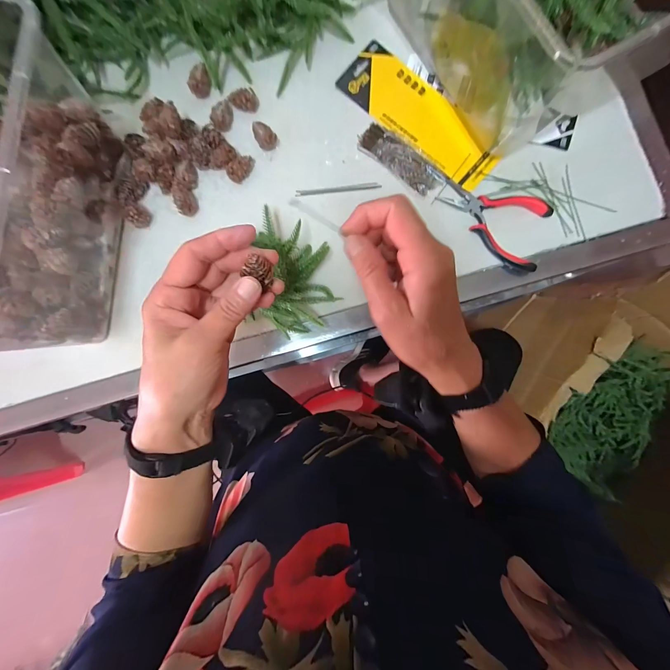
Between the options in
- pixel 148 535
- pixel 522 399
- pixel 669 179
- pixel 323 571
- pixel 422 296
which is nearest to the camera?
pixel 422 296

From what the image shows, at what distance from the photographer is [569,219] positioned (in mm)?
352

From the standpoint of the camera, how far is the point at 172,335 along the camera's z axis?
7.31 inches

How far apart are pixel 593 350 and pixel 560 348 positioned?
0.060 m

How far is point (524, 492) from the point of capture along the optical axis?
27.1 centimetres

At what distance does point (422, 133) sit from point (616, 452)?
1215 millimetres

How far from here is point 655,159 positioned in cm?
35.7

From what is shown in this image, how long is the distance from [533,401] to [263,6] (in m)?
0.807

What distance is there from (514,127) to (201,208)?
0.395 metres

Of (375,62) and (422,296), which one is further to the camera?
(375,62)

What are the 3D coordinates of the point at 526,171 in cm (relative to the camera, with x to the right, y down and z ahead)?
(23.7, -20.3, 36.0)

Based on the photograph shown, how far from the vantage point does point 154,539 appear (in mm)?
252

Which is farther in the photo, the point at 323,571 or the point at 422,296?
the point at 323,571

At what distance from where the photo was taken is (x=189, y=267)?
0.193 m

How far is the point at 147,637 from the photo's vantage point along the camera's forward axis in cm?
20.3

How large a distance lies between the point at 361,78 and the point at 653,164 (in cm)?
37.4

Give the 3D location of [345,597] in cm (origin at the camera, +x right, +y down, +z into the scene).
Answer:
(0.7, 16.9, 18.8)

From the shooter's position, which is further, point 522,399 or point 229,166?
point 522,399

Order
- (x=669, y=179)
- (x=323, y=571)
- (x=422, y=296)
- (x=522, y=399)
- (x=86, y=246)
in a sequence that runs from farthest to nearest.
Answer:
(x=522, y=399)
(x=669, y=179)
(x=86, y=246)
(x=323, y=571)
(x=422, y=296)

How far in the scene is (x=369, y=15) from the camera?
14.85 inches

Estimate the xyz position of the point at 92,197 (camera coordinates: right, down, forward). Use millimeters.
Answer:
(-271, -154, 325)

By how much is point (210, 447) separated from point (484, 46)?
1.710 feet

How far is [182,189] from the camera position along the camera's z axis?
0.346 m
